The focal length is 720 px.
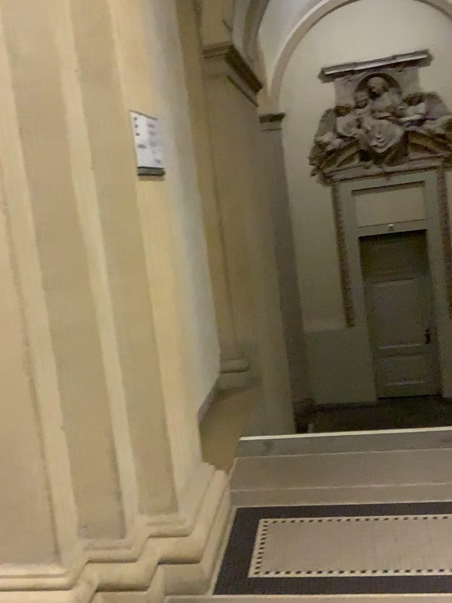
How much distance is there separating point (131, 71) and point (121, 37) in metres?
0.15

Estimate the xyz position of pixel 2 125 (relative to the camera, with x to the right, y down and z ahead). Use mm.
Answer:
(-744, -585, 2341)

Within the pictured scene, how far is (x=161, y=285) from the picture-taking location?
2.90 metres

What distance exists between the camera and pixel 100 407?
8.60 feet

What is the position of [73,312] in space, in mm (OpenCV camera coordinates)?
(-542, 38, 2543)

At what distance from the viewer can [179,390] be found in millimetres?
3118

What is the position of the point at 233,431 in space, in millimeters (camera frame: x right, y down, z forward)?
(43, 836, 4720)

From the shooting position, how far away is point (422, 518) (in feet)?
10.2

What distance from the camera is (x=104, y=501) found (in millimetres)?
2694

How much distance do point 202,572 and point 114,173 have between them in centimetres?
158

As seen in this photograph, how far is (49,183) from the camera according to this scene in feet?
8.17

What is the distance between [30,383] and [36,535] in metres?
0.53

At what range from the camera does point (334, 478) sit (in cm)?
362

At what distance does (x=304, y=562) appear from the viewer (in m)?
2.85

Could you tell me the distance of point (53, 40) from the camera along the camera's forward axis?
2.43 meters
